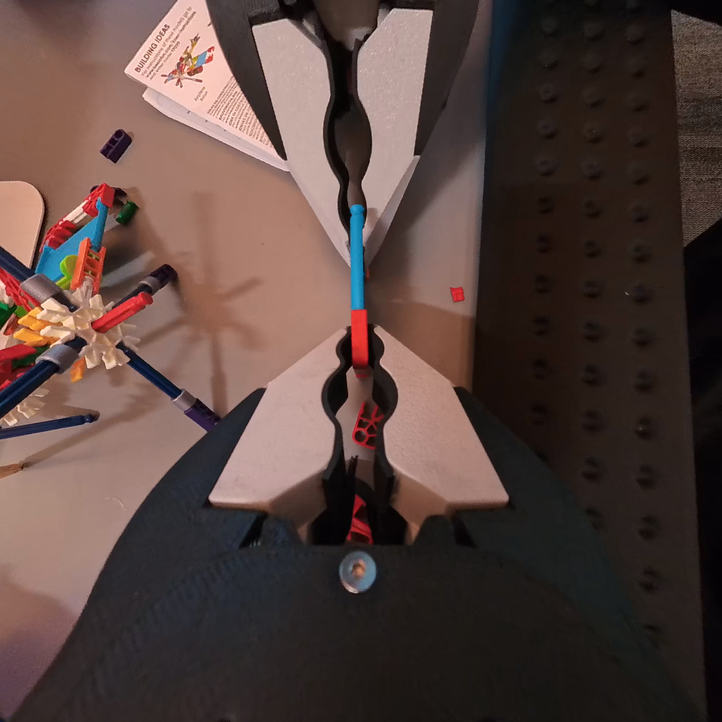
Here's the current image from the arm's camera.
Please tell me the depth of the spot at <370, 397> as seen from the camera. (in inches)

I'd estimate 7.0 inches.

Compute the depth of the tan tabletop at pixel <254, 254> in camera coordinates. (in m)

It's about 0.201 metres away.

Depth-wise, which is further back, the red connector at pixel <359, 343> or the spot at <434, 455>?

the red connector at pixel <359, 343>

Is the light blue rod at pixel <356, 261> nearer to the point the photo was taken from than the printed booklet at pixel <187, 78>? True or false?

True.

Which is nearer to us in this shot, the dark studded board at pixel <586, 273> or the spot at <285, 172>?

It looks like the dark studded board at pixel <586, 273> is nearer.

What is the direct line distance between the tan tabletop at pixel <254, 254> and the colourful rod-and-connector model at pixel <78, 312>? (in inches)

It comes to 3.9 inches.

